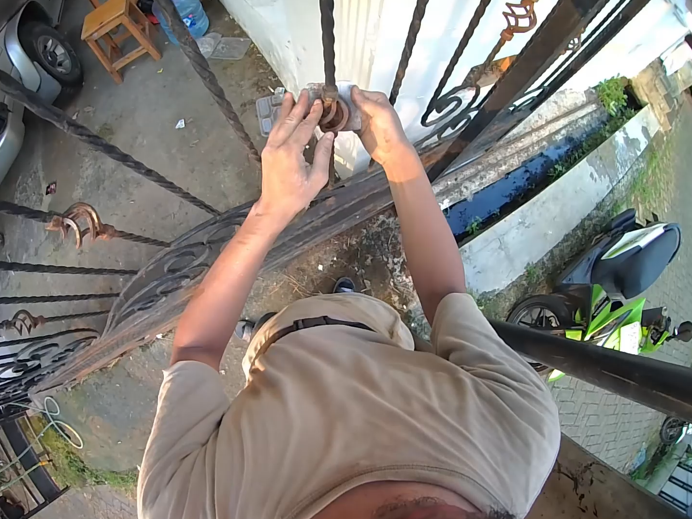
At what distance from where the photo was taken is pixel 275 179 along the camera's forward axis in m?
0.325

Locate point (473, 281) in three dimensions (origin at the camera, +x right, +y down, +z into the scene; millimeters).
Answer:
(770, 129, 1664)

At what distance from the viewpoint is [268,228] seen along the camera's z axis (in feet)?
1.122

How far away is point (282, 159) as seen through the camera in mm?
309

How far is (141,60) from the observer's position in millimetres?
1229

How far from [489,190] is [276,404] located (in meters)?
2.317

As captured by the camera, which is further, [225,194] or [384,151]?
[225,194]

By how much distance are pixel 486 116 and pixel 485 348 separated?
0.462 metres

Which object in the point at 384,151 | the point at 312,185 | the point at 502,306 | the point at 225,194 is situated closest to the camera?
the point at 312,185

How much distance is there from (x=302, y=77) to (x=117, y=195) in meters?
1.144

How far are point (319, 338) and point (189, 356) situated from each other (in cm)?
18.3

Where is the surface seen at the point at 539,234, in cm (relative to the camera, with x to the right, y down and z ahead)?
(133.2, -17.0, 170.8)

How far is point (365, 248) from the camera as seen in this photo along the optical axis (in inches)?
57.14

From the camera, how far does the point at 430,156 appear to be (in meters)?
0.872

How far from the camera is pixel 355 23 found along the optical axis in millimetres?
443

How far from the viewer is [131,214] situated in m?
1.243

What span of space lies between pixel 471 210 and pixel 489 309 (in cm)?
84.3

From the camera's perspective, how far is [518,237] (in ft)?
5.668

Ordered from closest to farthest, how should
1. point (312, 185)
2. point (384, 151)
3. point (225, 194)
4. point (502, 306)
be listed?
point (312, 185) → point (384, 151) → point (225, 194) → point (502, 306)

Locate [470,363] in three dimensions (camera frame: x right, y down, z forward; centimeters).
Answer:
(13.5, 10.9, 28.3)

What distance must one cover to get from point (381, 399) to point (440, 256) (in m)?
0.223

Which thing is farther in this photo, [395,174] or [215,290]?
[395,174]

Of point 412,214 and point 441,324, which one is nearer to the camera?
point 441,324
